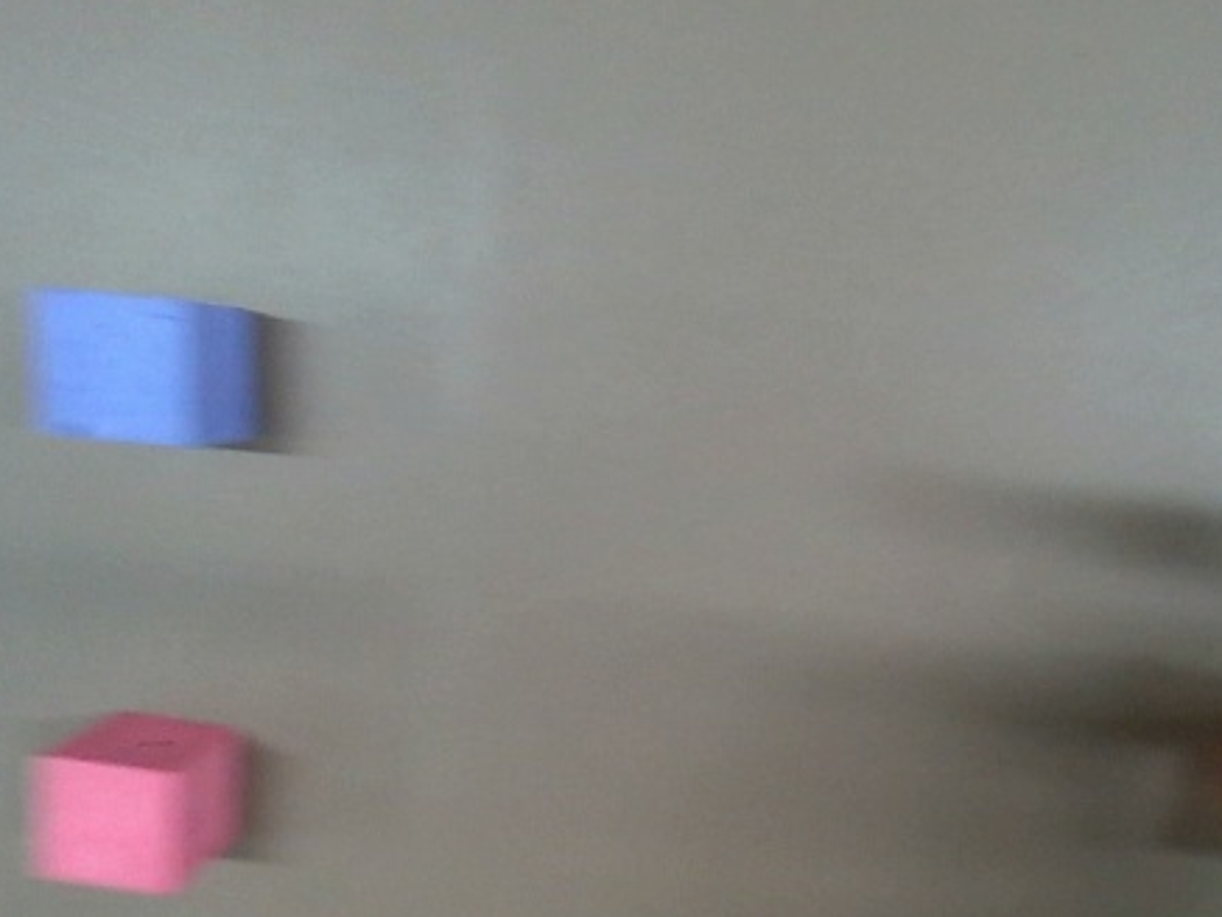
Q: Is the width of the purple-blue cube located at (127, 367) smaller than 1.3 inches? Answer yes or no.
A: no
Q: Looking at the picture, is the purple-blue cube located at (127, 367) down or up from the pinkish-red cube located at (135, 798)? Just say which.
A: up
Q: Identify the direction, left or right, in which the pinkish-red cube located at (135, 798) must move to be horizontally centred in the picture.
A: right
